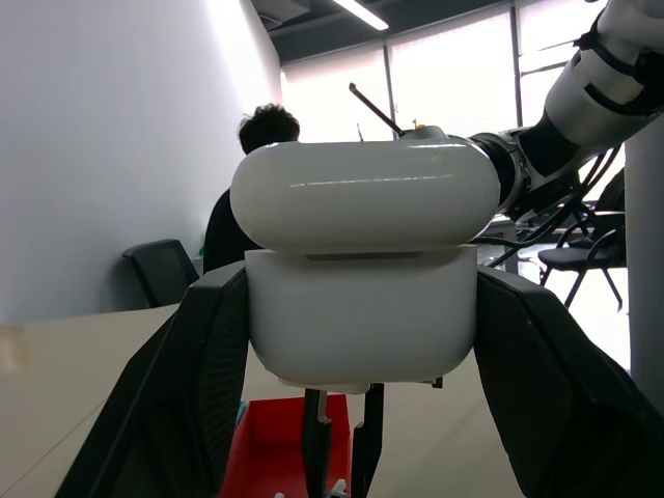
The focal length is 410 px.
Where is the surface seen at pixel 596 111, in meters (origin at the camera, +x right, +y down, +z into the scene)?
(0.182, -0.097, 0.278)

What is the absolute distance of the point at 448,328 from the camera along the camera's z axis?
3.28 inches

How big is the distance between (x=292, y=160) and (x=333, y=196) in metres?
0.011

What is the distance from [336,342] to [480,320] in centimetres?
3.1

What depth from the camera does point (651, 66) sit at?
0.246 meters

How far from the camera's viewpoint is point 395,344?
0.276ft

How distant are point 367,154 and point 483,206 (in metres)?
0.024

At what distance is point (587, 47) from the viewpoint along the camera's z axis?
0.879 feet

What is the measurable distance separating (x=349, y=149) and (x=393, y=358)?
0.043 meters

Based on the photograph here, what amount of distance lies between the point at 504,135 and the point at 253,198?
31.9 centimetres

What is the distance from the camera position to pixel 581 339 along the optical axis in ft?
0.208

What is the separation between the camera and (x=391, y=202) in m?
0.076

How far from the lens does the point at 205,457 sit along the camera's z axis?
0.216 feet

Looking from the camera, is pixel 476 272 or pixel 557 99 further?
pixel 557 99

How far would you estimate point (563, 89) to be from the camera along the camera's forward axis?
0.293 meters

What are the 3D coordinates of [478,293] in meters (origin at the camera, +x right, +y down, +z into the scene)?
(0.031, 0.009, 0.087)

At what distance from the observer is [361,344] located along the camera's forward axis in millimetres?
85

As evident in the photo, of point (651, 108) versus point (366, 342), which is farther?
point (651, 108)

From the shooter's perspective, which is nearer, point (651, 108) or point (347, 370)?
point (347, 370)

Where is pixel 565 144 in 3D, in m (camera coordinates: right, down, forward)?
(0.179, -0.082, 0.309)

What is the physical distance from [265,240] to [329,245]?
0.50 inches
